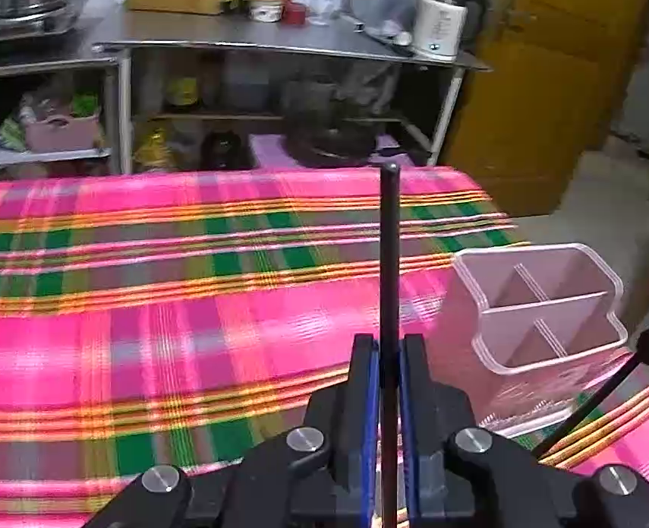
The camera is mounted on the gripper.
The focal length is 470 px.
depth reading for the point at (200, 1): 131.0 cm
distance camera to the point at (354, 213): 62.0 cm
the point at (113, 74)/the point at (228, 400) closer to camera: the point at (228, 400)
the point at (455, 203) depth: 68.0 cm
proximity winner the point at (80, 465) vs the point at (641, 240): the point at (80, 465)
